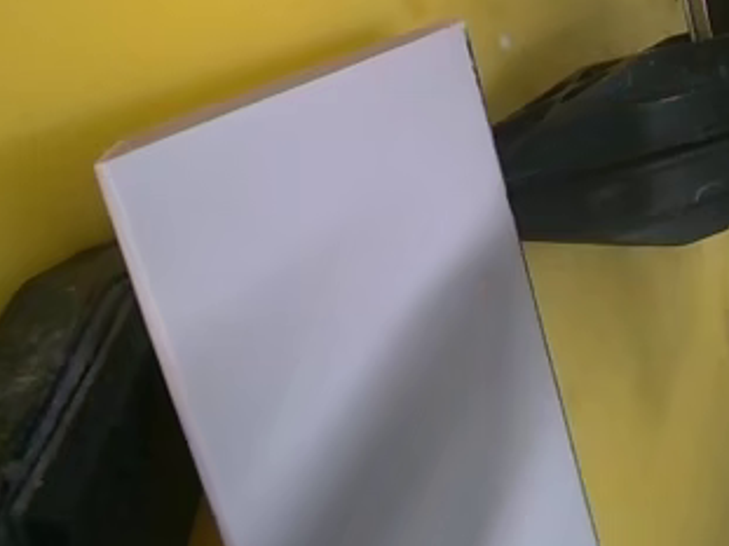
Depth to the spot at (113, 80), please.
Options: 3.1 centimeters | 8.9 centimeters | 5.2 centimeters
8.9 centimeters
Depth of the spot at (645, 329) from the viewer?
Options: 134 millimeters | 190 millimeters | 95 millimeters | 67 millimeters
190 millimeters
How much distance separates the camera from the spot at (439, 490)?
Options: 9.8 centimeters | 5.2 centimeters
9.8 centimeters
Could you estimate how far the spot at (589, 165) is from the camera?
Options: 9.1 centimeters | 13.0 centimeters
13.0 centimeters
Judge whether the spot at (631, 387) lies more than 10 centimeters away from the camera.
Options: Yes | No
Yes
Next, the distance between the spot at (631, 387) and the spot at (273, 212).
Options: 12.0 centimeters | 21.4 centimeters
12.0 centimeters
